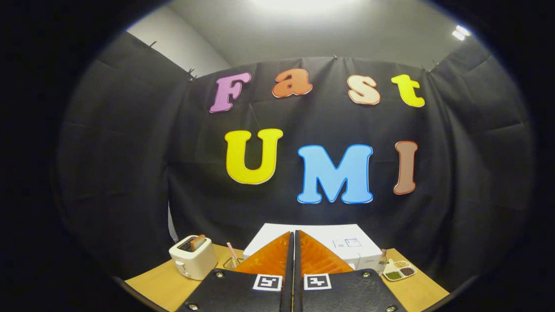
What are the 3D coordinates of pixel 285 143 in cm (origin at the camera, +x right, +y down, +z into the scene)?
(3.6, -6.9, 75.4)

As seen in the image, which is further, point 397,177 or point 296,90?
point 296,90

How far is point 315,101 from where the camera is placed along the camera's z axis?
0.774 meters

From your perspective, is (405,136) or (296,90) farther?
(296,90)

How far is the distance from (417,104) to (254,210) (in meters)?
1.116

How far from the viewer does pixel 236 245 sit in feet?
2.487

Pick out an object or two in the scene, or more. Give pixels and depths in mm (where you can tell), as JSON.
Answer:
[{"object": "cream toaster", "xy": [192, 256], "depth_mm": 421}, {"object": "small wire holder", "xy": [232, 261]}, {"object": "small bottle", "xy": [383, 256], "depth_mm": 317}, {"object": "wooden table", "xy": [416, 292]}, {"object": "white microwave", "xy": [342, 243], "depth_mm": 415}]

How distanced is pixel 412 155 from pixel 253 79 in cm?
101.8

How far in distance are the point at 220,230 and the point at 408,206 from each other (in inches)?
39.58

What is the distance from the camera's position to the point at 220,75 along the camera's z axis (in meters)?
0.977

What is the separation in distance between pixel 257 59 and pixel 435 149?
8.348ft

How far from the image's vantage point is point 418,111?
623 mm

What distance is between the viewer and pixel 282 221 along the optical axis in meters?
0.691

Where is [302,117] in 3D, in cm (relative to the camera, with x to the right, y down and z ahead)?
(11.9, -21.5, 76.7)

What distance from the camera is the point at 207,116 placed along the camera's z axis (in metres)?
0.903

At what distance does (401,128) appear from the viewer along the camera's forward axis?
635 millimetres

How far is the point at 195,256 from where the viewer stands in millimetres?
424

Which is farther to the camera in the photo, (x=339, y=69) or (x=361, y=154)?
(x=339, y=69)
